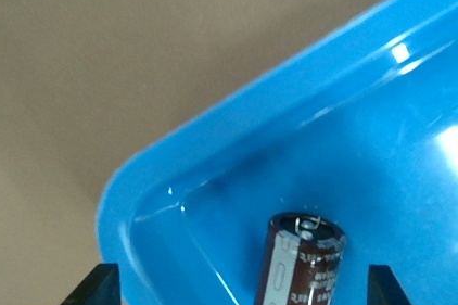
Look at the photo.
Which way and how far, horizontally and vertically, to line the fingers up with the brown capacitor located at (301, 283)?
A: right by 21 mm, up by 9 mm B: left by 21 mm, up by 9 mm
A
